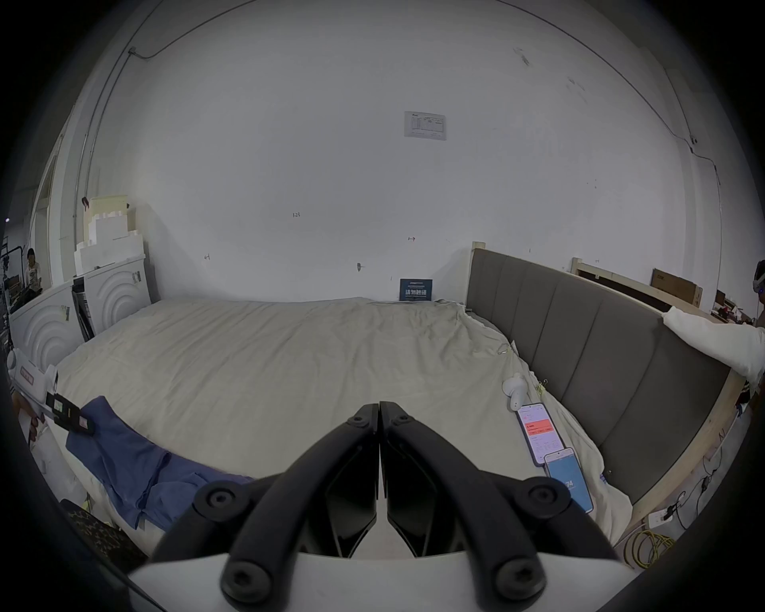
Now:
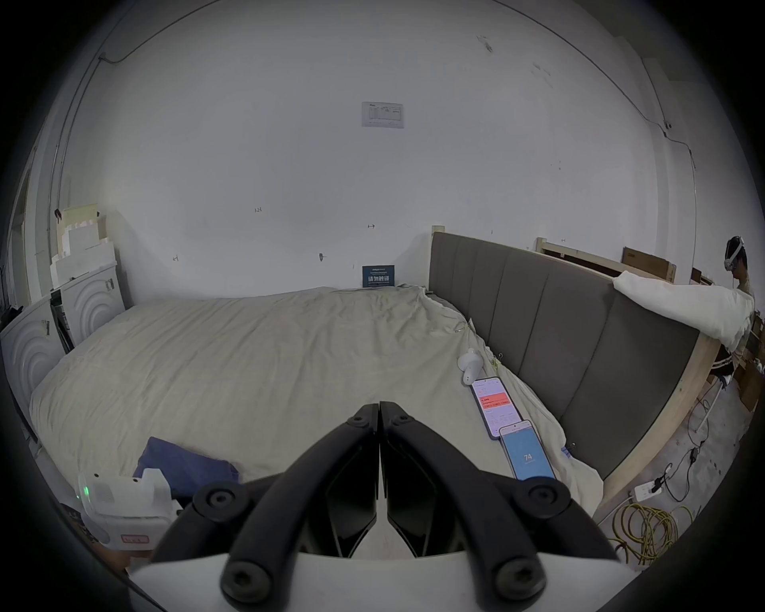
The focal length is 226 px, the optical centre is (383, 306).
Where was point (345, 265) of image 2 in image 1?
[383, 277]
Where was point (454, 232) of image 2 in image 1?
[495, 249]
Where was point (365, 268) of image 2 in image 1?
[402, 280]
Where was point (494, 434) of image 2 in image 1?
[539, 461]
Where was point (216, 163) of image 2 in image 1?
[254, 164]
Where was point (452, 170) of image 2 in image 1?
[494, 186]
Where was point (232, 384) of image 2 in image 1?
[268, 396]
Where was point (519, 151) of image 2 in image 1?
[558, 169]
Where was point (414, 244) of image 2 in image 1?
[454, 260]
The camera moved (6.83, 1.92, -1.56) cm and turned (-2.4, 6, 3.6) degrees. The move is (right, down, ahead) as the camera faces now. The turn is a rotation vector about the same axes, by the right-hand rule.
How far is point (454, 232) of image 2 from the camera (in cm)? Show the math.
In image 1: (495, 249)
Lens distortion: too large to triangulate
Depth ≈ 121.0 cm
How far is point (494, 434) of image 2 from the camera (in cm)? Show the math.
In image 1: (539, 461)
Lens distortion: too large to triangulate
Depth ≈ 35.2 cm
